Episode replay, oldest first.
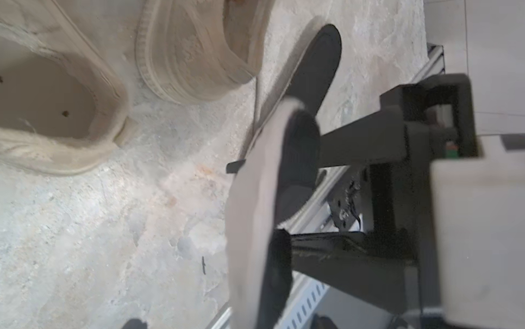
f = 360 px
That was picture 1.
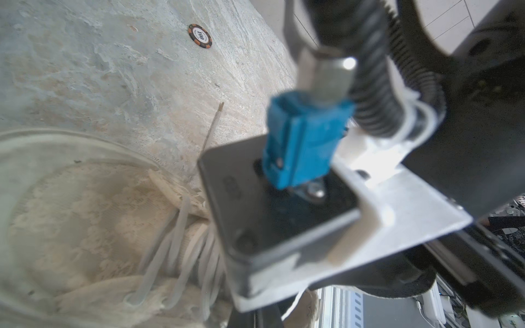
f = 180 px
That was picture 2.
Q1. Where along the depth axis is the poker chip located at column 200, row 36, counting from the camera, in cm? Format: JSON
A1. {"answer_cm": 29.5}

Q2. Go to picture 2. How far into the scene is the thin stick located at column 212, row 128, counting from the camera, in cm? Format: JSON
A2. {"answer_cm": 25.5}

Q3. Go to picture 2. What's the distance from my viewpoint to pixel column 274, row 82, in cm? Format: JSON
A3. {"answer_cm": 39.3}

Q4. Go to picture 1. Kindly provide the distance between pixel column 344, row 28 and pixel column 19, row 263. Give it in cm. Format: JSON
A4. {"answer_cm": 41.6}

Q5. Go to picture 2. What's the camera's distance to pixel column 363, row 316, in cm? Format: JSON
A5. {"answer_cm": 32.5}

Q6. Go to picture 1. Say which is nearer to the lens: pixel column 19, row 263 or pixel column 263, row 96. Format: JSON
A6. {"answer": "pixel column 19, row 263"}

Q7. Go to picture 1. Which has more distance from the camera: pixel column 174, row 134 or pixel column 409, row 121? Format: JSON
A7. {"answer": "pixel column 174, row 134"}

